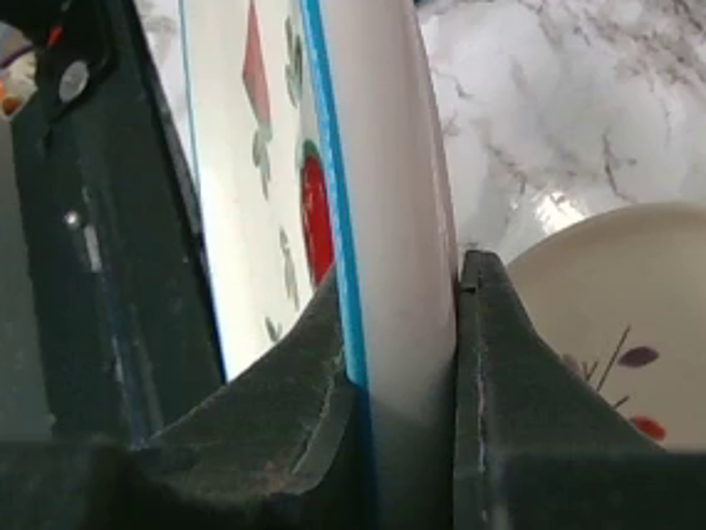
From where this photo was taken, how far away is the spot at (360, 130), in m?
About 0.099 metres from the camera.
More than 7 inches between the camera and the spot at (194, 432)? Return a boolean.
false
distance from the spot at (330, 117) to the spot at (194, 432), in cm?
Close to 3.3 centimetres.
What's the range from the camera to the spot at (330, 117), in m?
Maybe 0.098 metres.
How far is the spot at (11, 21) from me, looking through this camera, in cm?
Its depth is about 67.1 centimetres.
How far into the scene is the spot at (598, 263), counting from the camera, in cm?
Depth: 30.2 centimetres.
